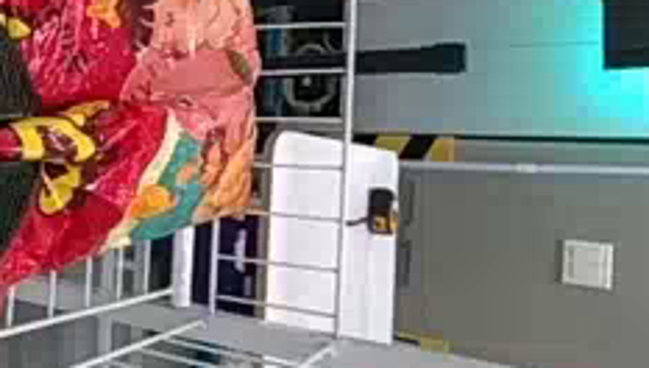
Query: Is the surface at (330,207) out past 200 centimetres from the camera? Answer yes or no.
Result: no
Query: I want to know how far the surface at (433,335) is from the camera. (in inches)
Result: approx. 76.6 inches
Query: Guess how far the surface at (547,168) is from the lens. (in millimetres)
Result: approx. 1786 millimetres
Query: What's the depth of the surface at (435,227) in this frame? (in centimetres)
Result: approx. 194.2 centimetres
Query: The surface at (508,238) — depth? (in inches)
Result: approx. 73.5 inches
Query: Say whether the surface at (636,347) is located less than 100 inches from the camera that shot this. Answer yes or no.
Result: yes
